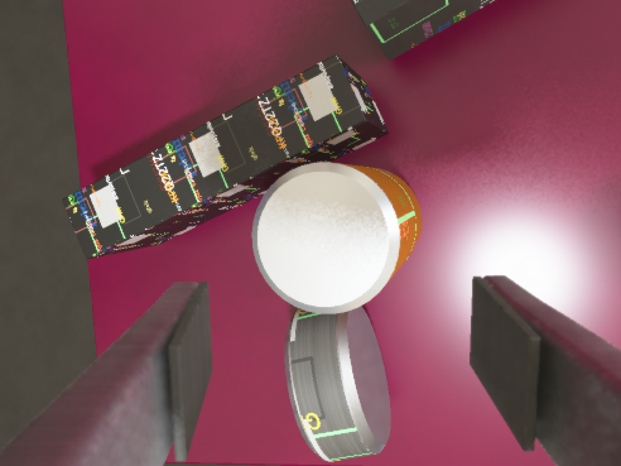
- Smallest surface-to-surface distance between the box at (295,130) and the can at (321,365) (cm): 7 cm
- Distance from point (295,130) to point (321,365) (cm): 12 cm
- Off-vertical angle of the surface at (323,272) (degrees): 90 degrees
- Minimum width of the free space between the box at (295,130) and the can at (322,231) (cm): 1 cm
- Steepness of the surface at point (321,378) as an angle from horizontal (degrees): 16 degrees
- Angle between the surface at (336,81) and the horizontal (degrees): 0 degrees
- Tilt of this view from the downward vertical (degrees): 16 degrees
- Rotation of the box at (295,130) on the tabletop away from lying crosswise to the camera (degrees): 25 degrees
